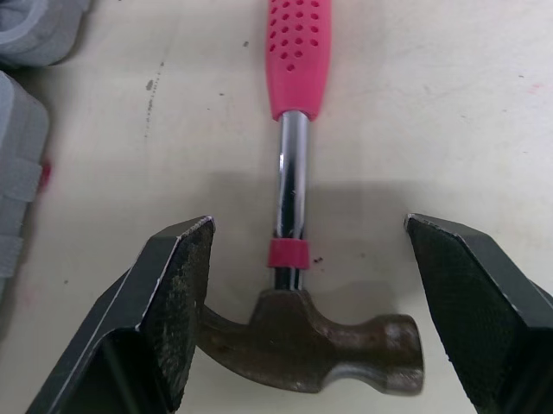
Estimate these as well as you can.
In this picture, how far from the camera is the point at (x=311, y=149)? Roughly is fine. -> 112 millimeters
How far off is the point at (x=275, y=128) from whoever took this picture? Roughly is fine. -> 113 millimeters
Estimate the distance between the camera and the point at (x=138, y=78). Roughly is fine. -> 122 millimeters
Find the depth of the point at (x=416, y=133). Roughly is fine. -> 107 millimeters
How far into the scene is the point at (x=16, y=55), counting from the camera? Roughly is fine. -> 114 millimeters
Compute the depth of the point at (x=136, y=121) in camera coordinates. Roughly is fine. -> 119 millimeters
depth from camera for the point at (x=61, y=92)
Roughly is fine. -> 125 millimeters
